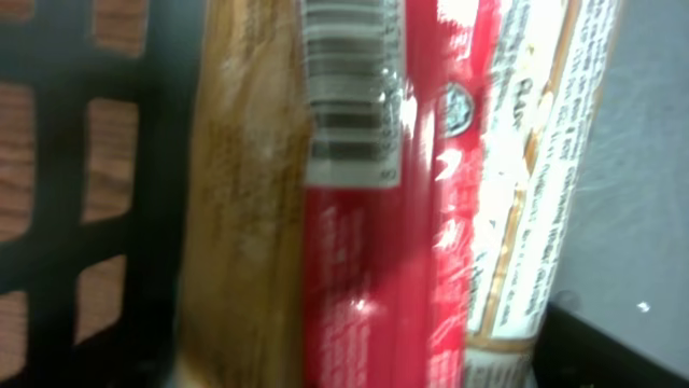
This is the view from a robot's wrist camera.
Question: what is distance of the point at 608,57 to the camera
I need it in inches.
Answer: Close to 3.3 in.

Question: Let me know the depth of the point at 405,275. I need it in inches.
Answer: About 2.1 in from the camera.

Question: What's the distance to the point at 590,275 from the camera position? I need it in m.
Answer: I'd estimate 0.094 m.

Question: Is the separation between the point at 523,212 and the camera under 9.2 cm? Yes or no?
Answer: yes

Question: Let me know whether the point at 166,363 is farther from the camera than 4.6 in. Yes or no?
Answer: no

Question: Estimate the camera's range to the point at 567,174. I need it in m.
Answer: About 0.061 m from the camera.

